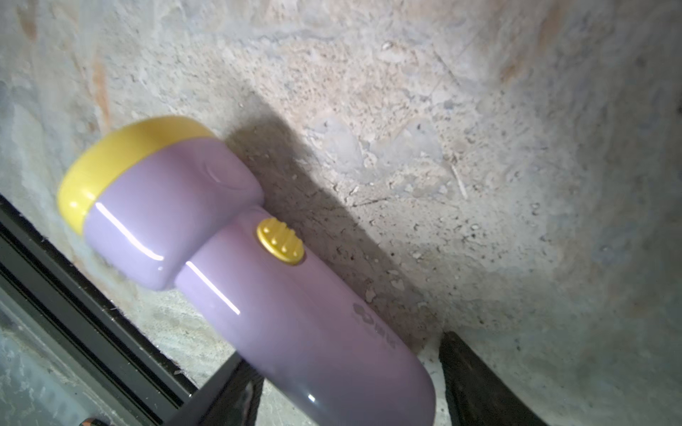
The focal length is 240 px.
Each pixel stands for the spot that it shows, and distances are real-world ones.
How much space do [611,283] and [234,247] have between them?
119mm

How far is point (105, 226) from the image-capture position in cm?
6.0

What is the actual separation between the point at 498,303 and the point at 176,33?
5.98 inches

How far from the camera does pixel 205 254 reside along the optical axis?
64 millimetres

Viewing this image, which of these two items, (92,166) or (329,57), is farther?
(329,57)

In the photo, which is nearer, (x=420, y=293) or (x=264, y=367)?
(x=264, y=367)

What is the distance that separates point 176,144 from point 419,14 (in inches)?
3.12

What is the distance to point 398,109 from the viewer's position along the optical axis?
0.260ft

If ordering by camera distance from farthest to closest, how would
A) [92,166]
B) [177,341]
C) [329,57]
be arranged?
[177,341], [329,57], [92,166]

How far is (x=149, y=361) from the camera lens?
138mm

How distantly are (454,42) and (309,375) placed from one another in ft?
0.325

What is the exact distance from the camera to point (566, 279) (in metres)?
0.081

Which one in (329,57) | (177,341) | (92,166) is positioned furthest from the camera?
(177,341)

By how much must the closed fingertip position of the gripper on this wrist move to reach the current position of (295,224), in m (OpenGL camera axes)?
(-0.021, 0.045, -0.001)

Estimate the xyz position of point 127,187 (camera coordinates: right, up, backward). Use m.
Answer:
(-0.055, 0.005, -0.060)

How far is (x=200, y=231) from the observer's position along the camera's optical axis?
0.207 ft

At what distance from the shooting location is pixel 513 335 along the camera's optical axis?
8.8cm

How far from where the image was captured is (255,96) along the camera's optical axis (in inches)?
3.51

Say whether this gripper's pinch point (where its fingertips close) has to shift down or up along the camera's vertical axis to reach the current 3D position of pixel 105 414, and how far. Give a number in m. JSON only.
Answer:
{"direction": "down", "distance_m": 0.073}

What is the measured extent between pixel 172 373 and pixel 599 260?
0.678 feet

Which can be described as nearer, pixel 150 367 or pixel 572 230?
pixel 572 230

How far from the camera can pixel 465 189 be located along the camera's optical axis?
0.263ft

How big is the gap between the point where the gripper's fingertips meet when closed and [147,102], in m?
0.126

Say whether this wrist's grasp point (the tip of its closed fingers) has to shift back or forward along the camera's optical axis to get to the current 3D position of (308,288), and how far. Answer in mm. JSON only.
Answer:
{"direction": "back", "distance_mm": 25}

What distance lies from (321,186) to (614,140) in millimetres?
90

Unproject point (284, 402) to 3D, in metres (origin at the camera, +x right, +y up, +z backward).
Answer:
(-0.032, -0.092, -0.123)

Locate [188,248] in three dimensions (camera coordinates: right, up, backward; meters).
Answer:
(-0.041, -0.009, -0.062)
